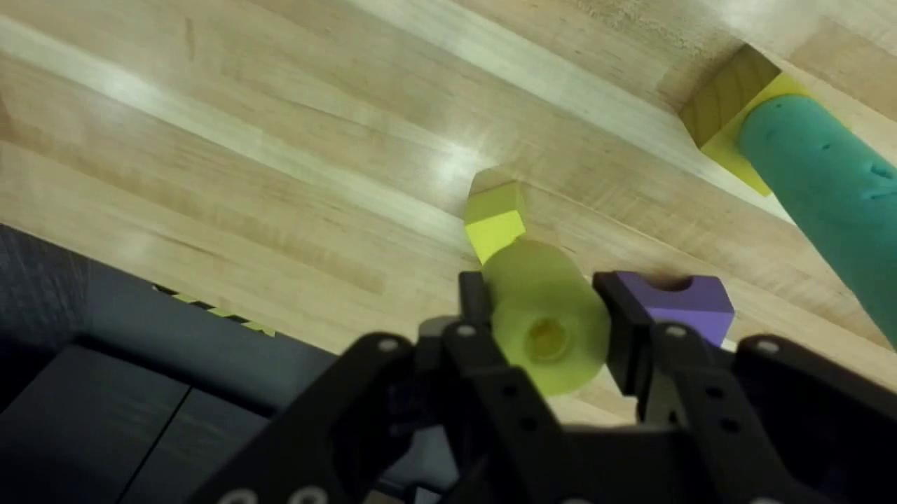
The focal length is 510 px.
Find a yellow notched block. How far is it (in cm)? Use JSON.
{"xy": [493, 212], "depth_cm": 32.8}
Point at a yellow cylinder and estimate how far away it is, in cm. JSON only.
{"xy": [549, 310], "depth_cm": 14.2}
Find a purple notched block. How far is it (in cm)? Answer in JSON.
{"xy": [696, 305], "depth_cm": 35.4}
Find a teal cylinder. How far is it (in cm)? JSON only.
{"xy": [830, 177], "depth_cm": 19.5}
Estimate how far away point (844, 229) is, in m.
0.181
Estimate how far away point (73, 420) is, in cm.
201.6
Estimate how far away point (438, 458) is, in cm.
244.0
